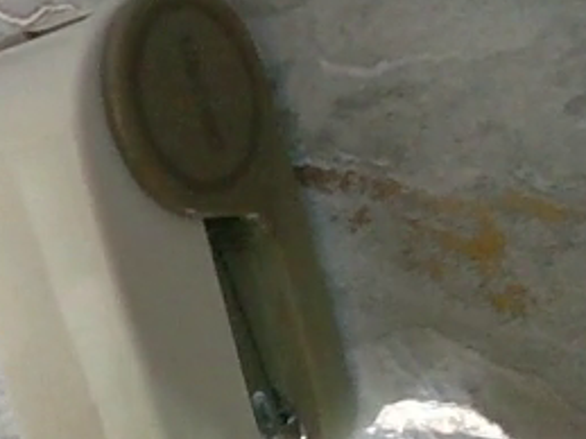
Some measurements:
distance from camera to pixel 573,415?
10cm

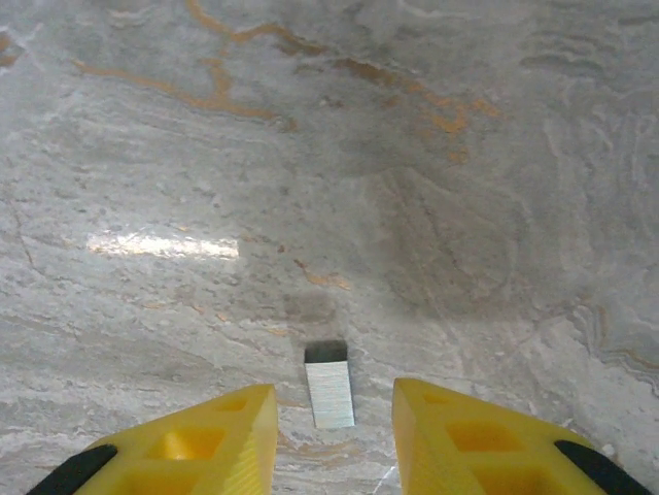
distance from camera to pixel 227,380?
12cm

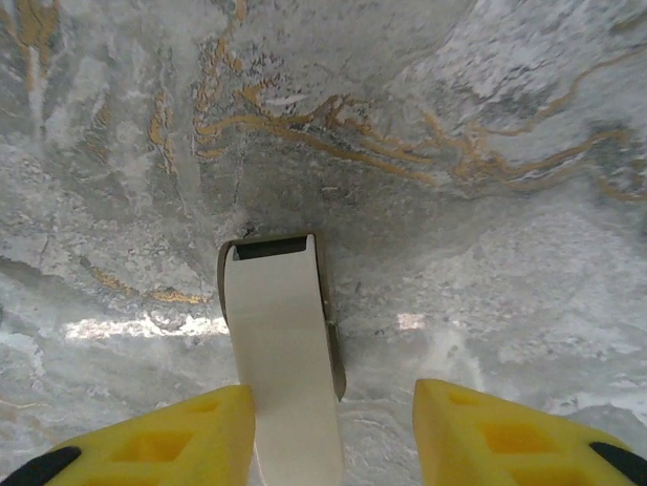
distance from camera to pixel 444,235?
12cm

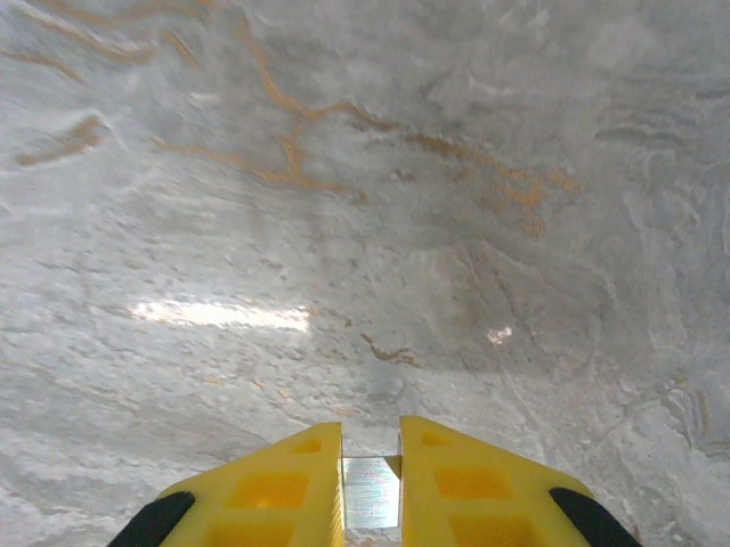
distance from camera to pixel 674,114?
9cm

